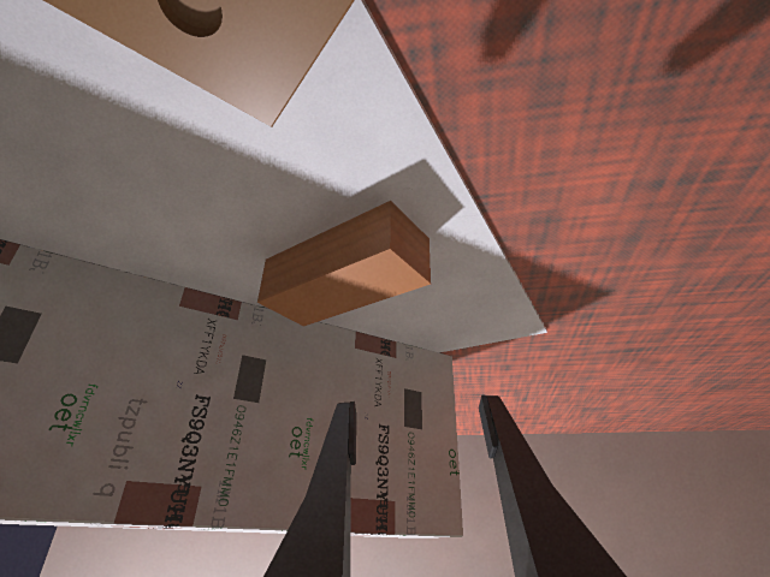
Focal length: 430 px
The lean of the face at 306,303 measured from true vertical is 90 deg.
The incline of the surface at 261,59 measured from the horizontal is 0 deg.
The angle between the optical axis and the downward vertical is 59 deg.
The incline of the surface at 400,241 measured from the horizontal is 90 deg.
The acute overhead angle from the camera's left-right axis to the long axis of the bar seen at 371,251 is 36 deg.
